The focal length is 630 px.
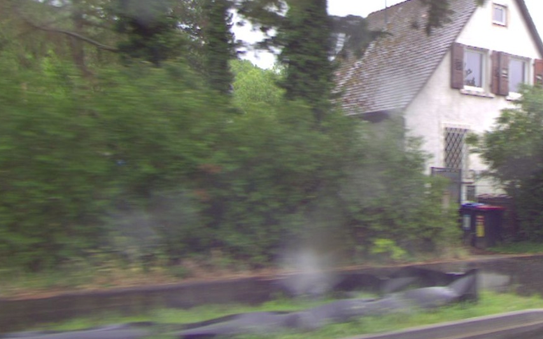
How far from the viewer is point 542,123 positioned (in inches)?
526

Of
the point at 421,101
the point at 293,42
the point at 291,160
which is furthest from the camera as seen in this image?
the point at 421,101

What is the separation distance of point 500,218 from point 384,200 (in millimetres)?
6182

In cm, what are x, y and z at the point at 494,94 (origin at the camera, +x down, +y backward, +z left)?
(-251, -2059, -764)

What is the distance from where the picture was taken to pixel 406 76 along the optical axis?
19.7 m

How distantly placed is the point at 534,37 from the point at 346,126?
47.2 feet

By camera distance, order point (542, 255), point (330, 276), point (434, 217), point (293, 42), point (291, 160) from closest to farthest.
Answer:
point (291, 160) < point (330, 276) < point (434, 217) < point (293, 42) < point (542, 255)

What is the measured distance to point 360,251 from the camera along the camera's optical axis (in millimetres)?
10846

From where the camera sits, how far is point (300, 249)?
10393 millimetres

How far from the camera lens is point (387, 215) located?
1098cm

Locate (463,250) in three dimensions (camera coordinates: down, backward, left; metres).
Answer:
(1.51, -11.61, -3.66)

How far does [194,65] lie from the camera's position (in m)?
12.7

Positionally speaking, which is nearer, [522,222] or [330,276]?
[330,276]

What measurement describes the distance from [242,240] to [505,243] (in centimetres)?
722

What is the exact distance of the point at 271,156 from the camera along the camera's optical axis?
9.73 metres

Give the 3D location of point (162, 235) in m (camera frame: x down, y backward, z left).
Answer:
(0.91, -9.56, 1.53)

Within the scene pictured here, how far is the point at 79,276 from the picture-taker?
8897 millimetres

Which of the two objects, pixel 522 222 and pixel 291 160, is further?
pixel 522 222

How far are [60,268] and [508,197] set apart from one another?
35.5ft

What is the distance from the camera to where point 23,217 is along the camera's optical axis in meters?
8.83

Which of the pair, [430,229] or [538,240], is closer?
[430,229]

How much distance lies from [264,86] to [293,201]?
7013 centimetres

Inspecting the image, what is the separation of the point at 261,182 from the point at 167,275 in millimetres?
1812
